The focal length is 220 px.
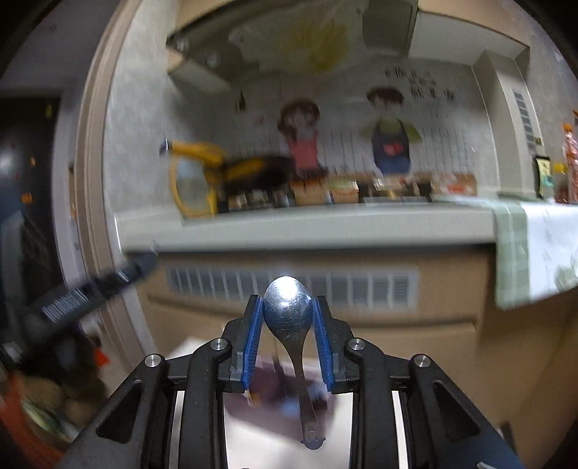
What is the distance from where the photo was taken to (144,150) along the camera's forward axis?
0.628 metres

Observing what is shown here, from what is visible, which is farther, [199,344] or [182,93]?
[182,93]

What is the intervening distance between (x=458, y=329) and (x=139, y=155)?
1033mm

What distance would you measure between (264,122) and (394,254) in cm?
87.3

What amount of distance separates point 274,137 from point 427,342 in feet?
3.142

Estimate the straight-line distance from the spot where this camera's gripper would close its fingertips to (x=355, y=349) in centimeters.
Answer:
6.0

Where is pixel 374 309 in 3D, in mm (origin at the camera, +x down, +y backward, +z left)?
(120, -377, -160)

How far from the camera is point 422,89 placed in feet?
2.154

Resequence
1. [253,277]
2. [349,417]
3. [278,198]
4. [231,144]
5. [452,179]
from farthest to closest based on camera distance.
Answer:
[231,144]
[452,179]
[278,198]
[253,277]
[349,417]

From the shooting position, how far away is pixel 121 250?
567 mm

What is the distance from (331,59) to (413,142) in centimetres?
47.2

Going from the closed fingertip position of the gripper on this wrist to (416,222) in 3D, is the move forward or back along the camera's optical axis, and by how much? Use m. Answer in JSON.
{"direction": "forward", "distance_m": 0.172}

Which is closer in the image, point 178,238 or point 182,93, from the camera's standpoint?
point 178,238

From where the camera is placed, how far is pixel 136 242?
0.526 meters

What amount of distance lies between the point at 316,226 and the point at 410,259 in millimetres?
173

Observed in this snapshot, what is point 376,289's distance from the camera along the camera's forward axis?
0.368 metres

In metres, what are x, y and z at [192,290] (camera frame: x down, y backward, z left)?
(0.117, -0.515, 0.239)

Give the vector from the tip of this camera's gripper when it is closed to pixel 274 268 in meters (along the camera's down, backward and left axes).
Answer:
(0.009, -0.296, 0.026)

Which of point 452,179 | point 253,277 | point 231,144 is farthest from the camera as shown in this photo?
point 231,144

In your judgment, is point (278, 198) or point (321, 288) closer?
point (321, 288)

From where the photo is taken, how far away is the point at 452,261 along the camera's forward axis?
1.024 feet

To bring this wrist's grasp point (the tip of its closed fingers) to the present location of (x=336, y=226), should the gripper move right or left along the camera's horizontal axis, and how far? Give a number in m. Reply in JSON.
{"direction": "right", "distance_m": 0.076}

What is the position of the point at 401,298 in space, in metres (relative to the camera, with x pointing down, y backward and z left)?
(0.097, -0.356, -0.204)

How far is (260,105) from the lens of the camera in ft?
2.978

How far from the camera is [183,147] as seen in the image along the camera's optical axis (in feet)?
1.427

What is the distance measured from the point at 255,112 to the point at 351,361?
43.33 inches

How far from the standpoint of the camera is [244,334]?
0.285 ft
